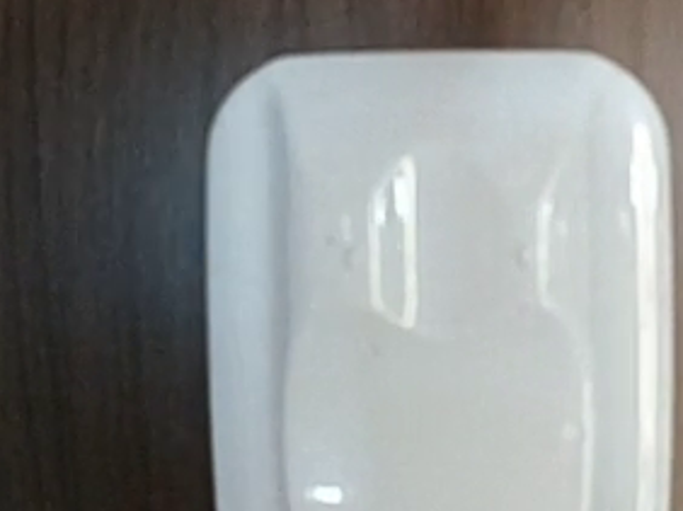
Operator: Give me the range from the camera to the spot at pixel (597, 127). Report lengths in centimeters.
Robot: about 7.8cm
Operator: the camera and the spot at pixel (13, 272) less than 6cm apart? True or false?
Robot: false
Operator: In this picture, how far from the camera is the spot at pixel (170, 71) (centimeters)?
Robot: about 10.1cm
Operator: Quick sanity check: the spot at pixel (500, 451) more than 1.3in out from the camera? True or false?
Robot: true
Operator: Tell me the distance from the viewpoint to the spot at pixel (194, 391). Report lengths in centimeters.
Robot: about 10.0cm
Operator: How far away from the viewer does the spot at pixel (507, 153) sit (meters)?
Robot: about 0.078m
